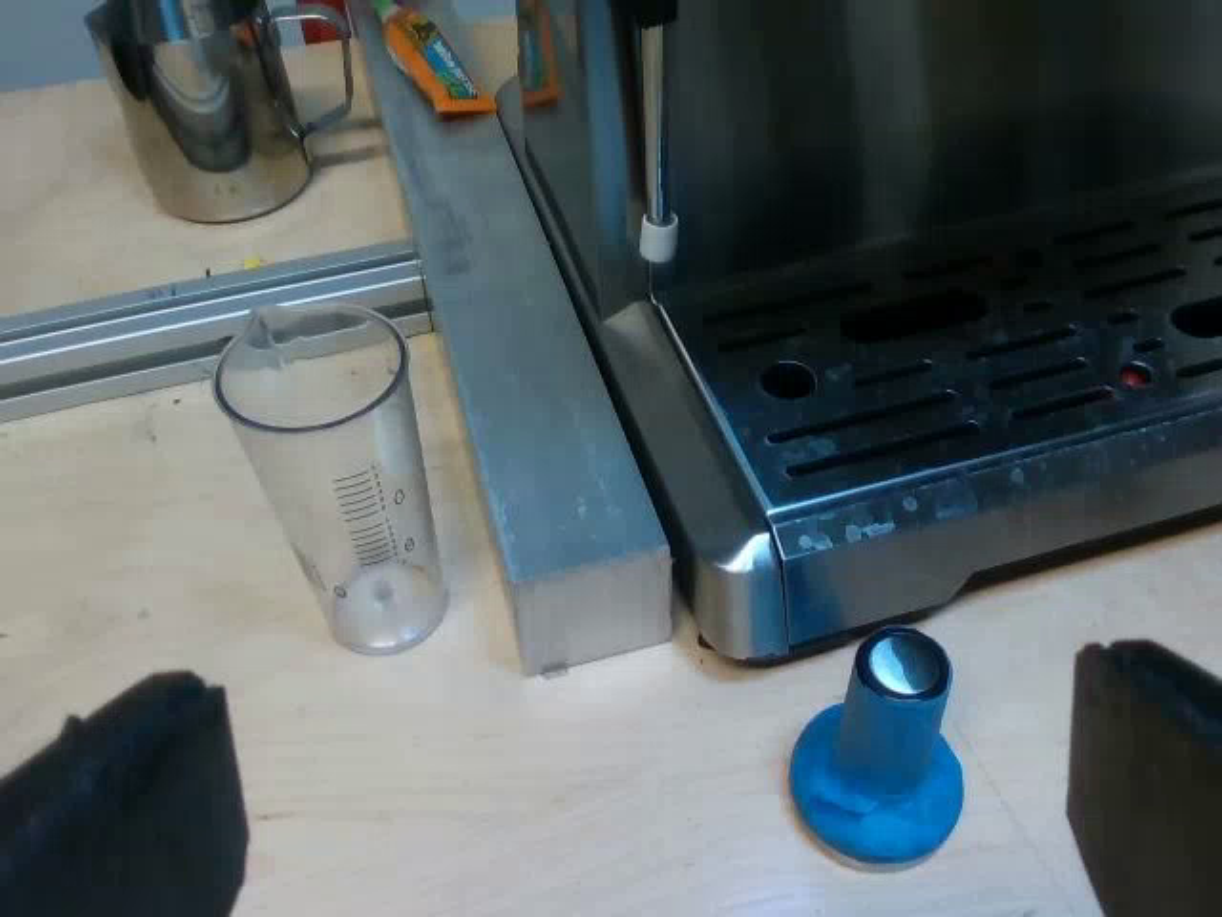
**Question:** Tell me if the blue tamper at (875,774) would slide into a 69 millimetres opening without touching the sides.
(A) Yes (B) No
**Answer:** (A)

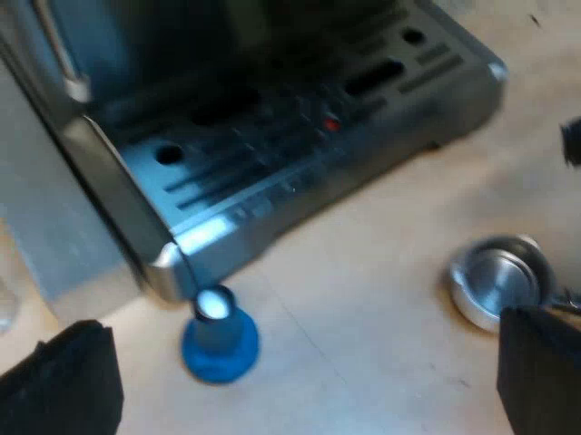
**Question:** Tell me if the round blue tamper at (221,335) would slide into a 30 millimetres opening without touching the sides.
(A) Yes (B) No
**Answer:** (B)

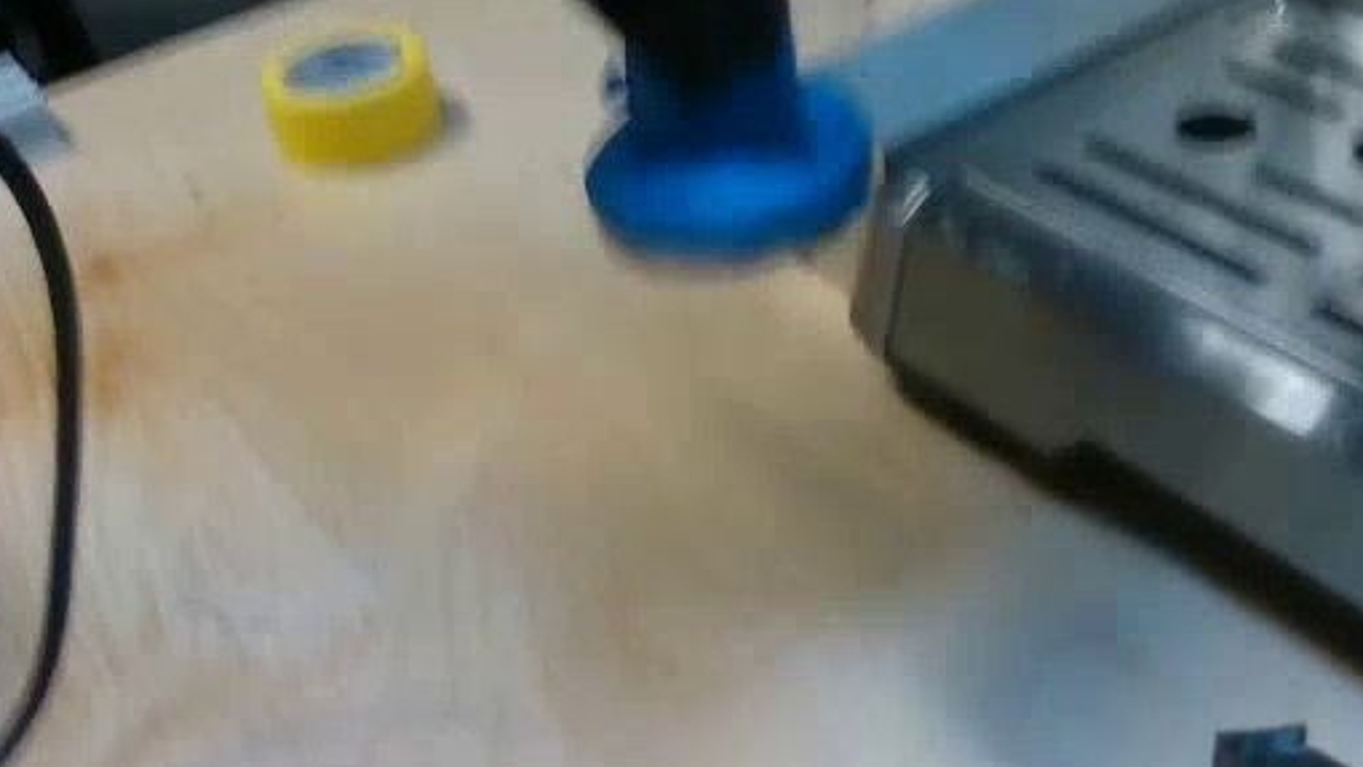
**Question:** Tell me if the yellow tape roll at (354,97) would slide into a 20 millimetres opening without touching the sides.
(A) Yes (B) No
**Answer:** (B)

